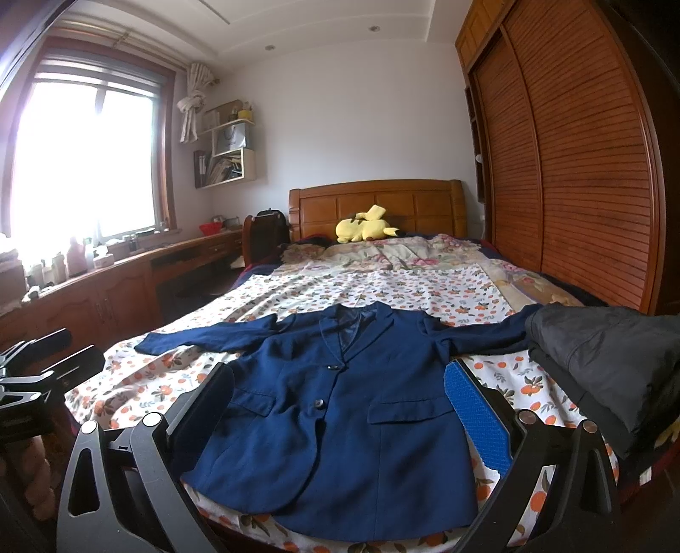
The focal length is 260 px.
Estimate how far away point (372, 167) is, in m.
2.053
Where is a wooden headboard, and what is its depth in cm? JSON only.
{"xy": [423, 206], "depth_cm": 198.2}
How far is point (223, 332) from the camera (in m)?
0.690
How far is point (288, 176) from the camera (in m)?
2.184
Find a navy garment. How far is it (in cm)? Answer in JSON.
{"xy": [338, 434], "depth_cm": 33.4}
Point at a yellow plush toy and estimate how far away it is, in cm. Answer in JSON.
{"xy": [366, 225], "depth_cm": 191.9}
